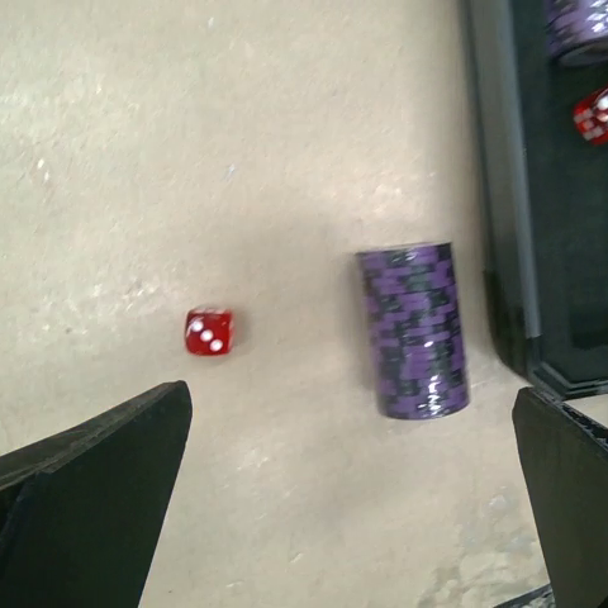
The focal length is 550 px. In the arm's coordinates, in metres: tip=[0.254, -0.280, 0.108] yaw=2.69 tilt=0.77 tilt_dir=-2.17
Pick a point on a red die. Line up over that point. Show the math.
Red die: at (607, 113)
Where the gripper would land: (329, 344)
Gap right in the picture ≈ 0.098 m
Gap up in the picture ≈ 0.091 m
Picture right, in the arm's axes = (cos(yaw), sin(yaw)) = (cos(2.69), sin(2.69)) = (-0.900, 0.436)
Picture up, in the arm's axes = (-sin(yaw), cos(yaw)) = (-0.436, -0.900)
Move = gap right * picture right + gap up * picture up = 0.098 * (-0.900, 0.436) + 0.091 * (-0.436, -0.900) = (-0.128, -0.039) m
Goal = tip + move = (0.254, -0.280) + (-0.128, -0.039) = (0.126, -0.319) m
Distance to move = sqrt((-0.128)^2 + (-0.039)^2) = 0.134 m
Already lined up (within 0.02 m)? 0.134 >= 0.02, so no
